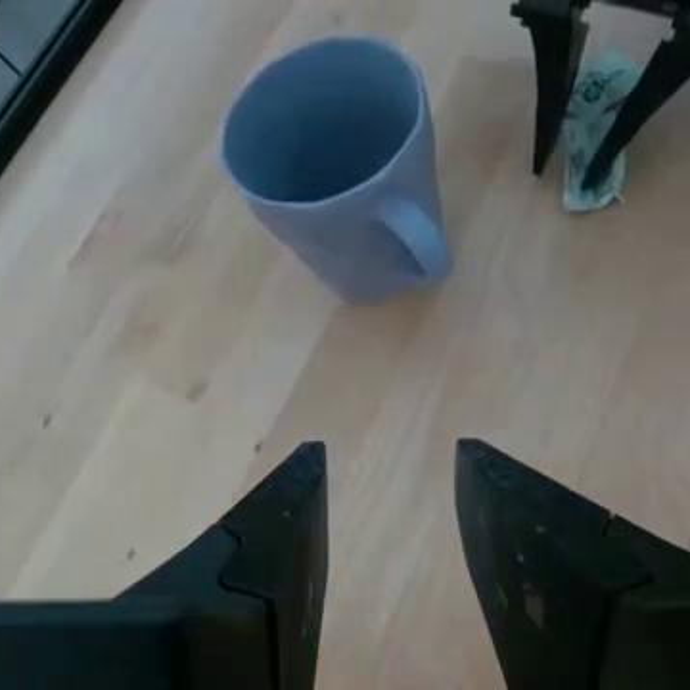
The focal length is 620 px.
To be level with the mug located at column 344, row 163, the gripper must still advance 22.9 centimeters.
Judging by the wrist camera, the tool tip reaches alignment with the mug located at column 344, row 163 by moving up.
